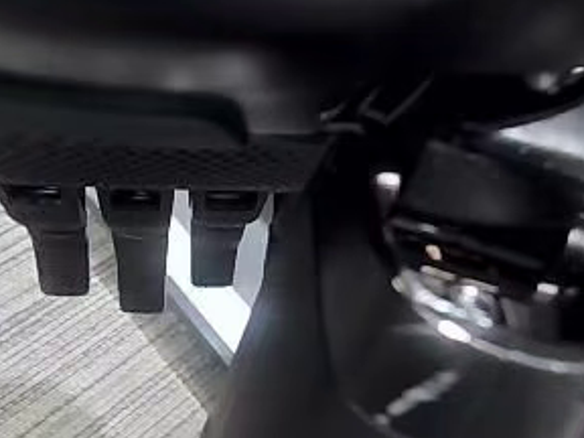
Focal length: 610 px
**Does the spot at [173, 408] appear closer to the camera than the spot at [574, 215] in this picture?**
no

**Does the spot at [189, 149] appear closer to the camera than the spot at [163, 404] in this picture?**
yes

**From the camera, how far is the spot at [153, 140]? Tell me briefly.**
Looks like 0.067 m.

